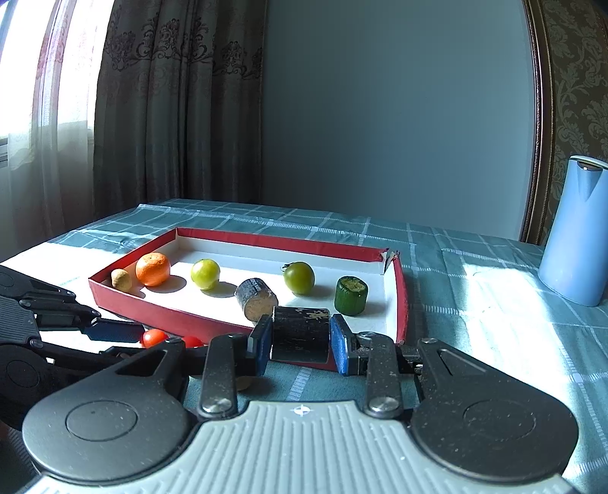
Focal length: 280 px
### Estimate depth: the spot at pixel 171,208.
By my estimate, the spot at pixel 171,208 is 62.3 centimeters from the camera.

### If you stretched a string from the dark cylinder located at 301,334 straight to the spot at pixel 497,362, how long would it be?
The distance from the dark cylinder located at 301,334 to the spot at pixel 497,362 is 20.0 centimeters.

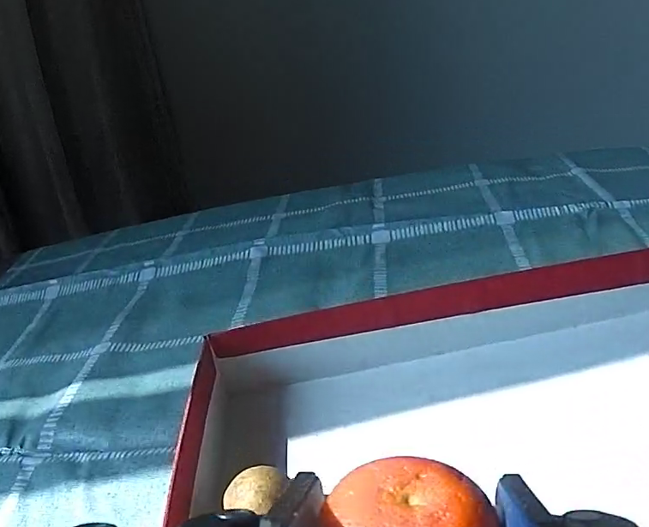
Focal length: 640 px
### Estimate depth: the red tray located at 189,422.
By my estimate, the red tray located at 189,422 is 24.5 centimeters from the camera.

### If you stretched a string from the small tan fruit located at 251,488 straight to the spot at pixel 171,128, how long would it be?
The distance from the small tan fruit located at 251,488 to the spot at pixel 171,128 is 118.2 centimeters.

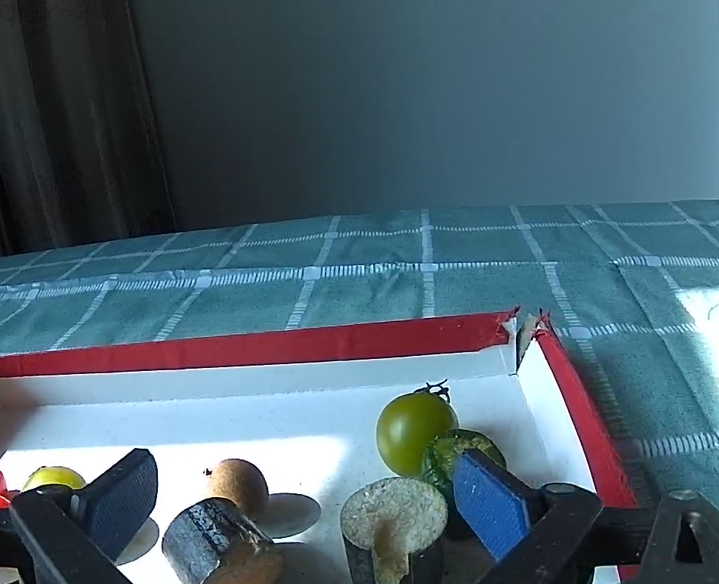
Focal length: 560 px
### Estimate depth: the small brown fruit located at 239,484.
By my estimate, the small brown fruit located at 239,484 is 20.2 centimeters from the camera.

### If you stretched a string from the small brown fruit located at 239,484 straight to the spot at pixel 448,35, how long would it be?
The distance from the small brown fruit located at 239,484 to the spot at pixel 448,35 is 96.0 centimeters.

